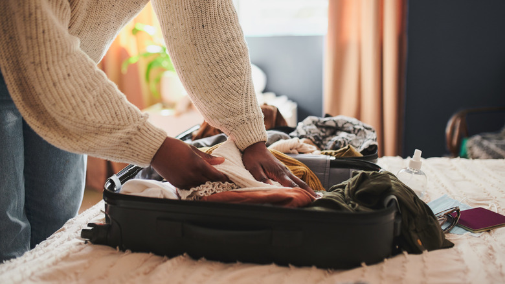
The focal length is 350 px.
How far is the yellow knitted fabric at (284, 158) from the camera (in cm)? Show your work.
Edge pixels: (204, 147), (324, 190)
Real size ≈ 31.6 cm
Size in pixels = √((324 - 204)² + (190 - 147)²) = 127 px
Depth = focal length · real size / size in pixels = 350 · 31.6 / 127 = 87.1 cm
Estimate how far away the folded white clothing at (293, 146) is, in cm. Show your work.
Edge pixels: (268, 147), (316, 147)
Real size ≈ 14.1 cm
Size in pixels = 316 - 268 = 48 px
Depth = focal length · real size / size in pixels = 350 · 14.1 / 48 = 102.8 cm
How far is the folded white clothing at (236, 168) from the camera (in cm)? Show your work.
Edge pixels: (180, 198), (281, 185)
Real size ≈ 20.0 cm
Size in pixels = √((281 - 180)² + (198 - 185)²) = 102 px
Depth = focal length · real size / size in pixels = 350 · 20.0 / 102 = 68.6 cm
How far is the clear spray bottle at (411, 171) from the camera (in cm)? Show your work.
Edge pixels: (421, 150), (399, 179)
Real size ≈ 9.6 cm
Size in pixels = √((421 - 399)² + (179 - 150)²) = 36 px
Depth = focal length · real size / size in pixels = 350 · 9.6 / 36 = 93.3 cm
